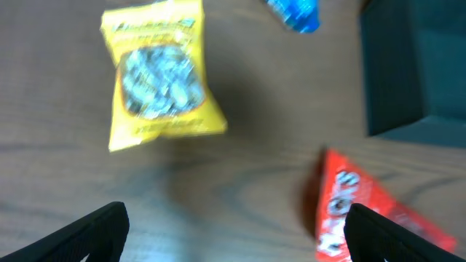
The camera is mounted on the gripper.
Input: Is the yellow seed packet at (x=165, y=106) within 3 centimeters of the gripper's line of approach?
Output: no
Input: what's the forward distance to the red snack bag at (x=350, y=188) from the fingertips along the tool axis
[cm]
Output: I'd say 12.0 centimeters.
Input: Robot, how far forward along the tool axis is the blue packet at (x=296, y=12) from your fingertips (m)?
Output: Looks like 0.252 meters.
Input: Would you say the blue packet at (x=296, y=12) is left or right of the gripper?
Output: The blue packet at (x=296, y=12)? right.
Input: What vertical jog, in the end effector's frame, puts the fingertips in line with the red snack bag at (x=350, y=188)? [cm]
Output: Shift 8.5 centimeters down.
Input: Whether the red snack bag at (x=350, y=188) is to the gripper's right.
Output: yes
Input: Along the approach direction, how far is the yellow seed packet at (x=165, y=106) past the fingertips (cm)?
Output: I'd say 14.4 centimeters.
